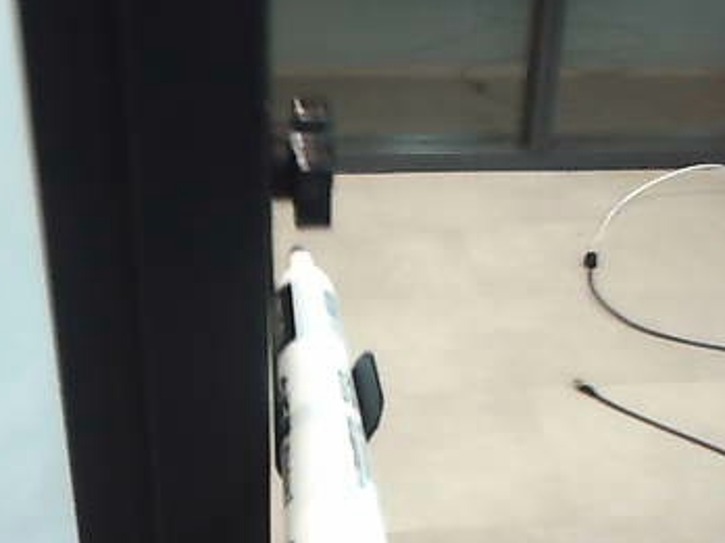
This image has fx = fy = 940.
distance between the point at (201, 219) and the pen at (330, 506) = 0.049m
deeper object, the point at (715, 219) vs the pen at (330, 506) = The point at (715, 219)
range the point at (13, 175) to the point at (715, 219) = 2.247m
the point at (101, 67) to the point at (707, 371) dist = 1.686m
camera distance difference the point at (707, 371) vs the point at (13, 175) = 1.528m
